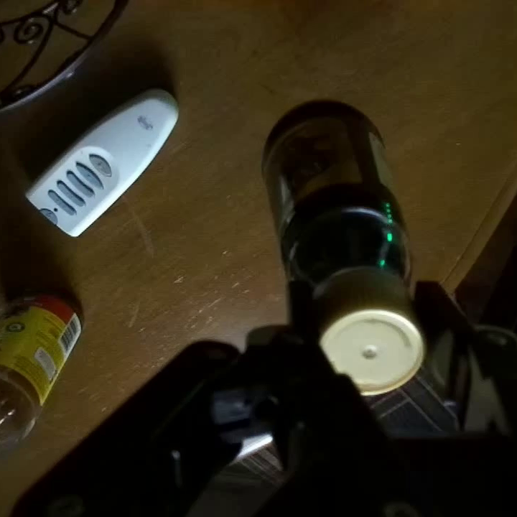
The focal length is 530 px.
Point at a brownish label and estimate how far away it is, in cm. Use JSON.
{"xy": [320, 152], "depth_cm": 22.3}
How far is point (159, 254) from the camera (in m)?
0.433
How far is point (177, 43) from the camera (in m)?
0.363
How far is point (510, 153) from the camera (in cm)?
40.0
